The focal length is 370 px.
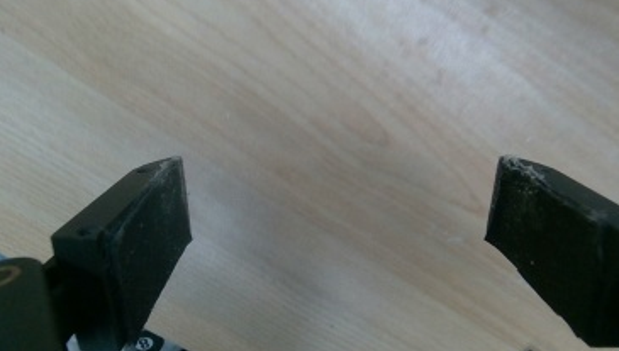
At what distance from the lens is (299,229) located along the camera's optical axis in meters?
0.149

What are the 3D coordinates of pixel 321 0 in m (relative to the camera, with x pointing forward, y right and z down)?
(0.124, 0.004, -0.060)

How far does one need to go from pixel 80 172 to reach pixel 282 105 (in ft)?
0.268

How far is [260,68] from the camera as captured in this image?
131 millimetres

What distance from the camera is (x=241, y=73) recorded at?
0.131 m

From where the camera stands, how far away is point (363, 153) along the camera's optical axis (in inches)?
5.51

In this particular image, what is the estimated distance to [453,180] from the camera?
0.143 metres

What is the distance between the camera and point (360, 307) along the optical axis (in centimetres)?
15.8

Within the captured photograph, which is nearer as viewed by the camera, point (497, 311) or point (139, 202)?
point (139, 202)

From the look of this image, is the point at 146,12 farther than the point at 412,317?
No

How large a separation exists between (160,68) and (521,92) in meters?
0.132

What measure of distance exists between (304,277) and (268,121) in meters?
0.066

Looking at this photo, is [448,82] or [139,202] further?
[448,82]

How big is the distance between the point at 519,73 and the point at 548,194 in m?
0.074

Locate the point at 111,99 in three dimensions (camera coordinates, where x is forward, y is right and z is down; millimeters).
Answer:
(134, -72, -28)

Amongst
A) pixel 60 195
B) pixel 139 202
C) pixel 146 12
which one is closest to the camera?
pixel 139 202

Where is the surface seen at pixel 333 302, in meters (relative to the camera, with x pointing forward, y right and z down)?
(0.158, 0.010, 0.054)

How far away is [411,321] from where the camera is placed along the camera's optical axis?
0.160 metres

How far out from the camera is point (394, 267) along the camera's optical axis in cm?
15.3

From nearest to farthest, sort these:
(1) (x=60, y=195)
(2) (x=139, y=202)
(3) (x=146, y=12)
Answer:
(2) (x=139, y=202) → (3) (x=146, y=12) → (1) (x=60, y=195)

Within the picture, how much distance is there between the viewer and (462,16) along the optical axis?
0.125 m

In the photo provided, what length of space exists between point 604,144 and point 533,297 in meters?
0.069

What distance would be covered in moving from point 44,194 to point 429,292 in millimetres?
160
